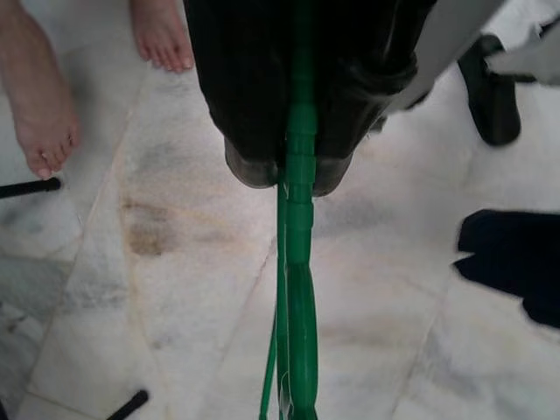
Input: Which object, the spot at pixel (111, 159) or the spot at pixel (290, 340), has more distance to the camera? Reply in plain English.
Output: Ranking the spot at pixel (111, 159) and the spot at pixel (290, 340) by depth, the farther comes out as the spot at pixel (111, 159).
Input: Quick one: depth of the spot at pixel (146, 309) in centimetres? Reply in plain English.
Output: Looking through the camera, the spot at pixel (146, 309) is about 62 cm away.
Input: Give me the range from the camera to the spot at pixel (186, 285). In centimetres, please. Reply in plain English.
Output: From the lens, the spot at pixel (186, 285) is about 61 cm away.
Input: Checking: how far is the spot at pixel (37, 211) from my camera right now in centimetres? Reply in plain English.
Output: The spot at pixel (37, 211) has a depth from the camera of 62 cm.
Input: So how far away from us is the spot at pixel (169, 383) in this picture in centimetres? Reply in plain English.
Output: The camera sees the spot at pixel (169, 383) at a depth of 62 cm.
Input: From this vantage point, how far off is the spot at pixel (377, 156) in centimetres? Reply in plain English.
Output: The scene depth at the spot at pixel (377, 156) is 59 cm.
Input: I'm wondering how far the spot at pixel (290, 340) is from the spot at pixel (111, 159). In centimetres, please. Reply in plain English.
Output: Measured point to point, the spot at pixel (111, 159) and the spot at pixel (290, 340) are 63 cm apart.
